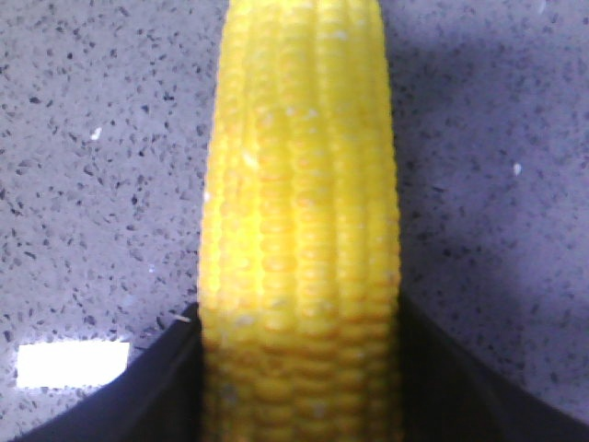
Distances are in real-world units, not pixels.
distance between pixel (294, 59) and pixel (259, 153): 2.2 centimetres.
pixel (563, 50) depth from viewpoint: 14.3 centimetres.
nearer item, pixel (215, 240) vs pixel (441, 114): Pixel (215, 240).
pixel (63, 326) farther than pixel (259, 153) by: 4.2 centimetres.
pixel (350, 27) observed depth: 10.2 centimetres.
